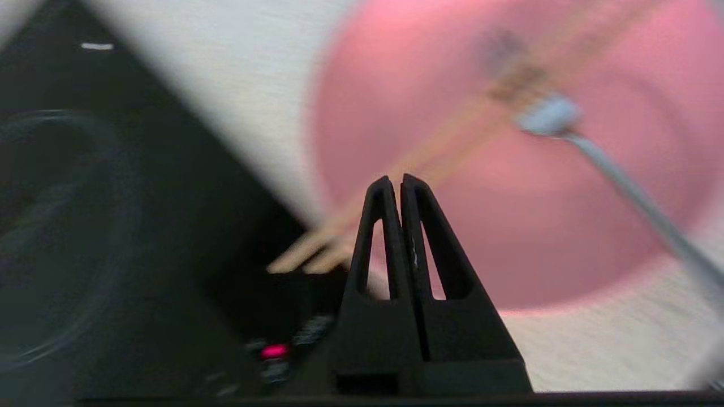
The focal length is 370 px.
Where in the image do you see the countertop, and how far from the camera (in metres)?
[238,90], 0.252 metres

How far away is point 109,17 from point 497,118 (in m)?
0.32

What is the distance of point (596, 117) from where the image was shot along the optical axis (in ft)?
0.60

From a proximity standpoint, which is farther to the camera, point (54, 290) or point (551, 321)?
point (54, 290)

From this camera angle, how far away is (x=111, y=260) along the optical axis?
253 mm

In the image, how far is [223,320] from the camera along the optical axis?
0.720ft

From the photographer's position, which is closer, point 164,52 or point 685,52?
point 685,52

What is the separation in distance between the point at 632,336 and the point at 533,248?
5.8 cm

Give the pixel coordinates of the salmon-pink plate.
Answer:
(509, 186)

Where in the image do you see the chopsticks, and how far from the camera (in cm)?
[429,155], 20.3 cm

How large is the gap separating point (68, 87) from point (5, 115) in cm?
7.2

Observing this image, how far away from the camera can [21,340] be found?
0.26m

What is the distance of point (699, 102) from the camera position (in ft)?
0.53

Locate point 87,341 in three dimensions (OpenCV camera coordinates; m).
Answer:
(-0.186, 0.091, 0.246)

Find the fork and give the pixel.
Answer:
(599, 159)

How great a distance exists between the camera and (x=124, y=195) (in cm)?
26.0

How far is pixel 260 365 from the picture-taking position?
0.21m

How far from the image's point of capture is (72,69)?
0.990 feet

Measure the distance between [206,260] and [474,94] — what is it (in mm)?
189

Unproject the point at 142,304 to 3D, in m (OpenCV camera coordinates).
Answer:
(-0.144, 0.064, 0.238)
